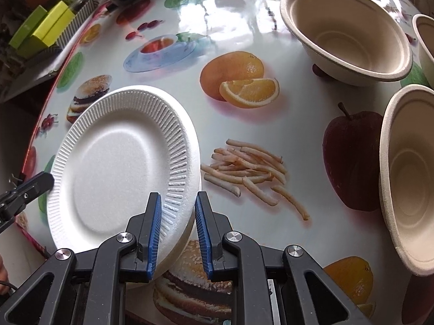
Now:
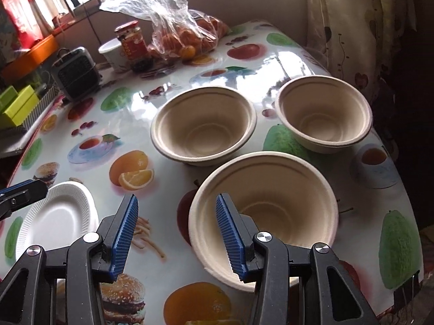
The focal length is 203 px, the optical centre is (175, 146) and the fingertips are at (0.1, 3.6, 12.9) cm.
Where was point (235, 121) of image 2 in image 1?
[372, 36]
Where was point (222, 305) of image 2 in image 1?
[365, 286]
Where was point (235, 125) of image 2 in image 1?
[373, 42]
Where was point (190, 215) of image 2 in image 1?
[382, 161]
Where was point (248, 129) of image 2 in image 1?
[406, 51]
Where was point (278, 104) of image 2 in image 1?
[418, 33]
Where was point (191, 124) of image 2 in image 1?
[318, 27]
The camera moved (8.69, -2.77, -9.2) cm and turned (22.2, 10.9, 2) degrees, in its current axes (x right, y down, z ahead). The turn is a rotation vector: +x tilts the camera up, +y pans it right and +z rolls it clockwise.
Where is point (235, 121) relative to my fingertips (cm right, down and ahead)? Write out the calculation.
Match in image 1: (372, 36)
Lens distortion: too large to triangulate
Depth by eye: about 26.4 cm
Right of the camera: about 8.1 cm
Down from the camera: about -3.4 cm
Offset = (right, down, depth) - fingertips = (8.1, -3.4, 26.4) - (0.1, 3.6, 12.9) = (8.0, -7.0, 13.5) cm
Between the fingers? no
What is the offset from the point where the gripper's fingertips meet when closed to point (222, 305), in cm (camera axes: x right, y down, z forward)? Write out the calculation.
Match in image 1: (365, 286)
Lens distortion: too large to triangulate
Depth by eye: about 14.2 cm
Right of the camera: about 4.4 cm
Down from the camera: about 14.8 cm
Offset = (right, down, depth) - fingertips = (4.4, 14.8, 14.2) - (0.1, 3.6, 12.9) = (4.3, 11.2, 1.3) cm
Between the fingers? no
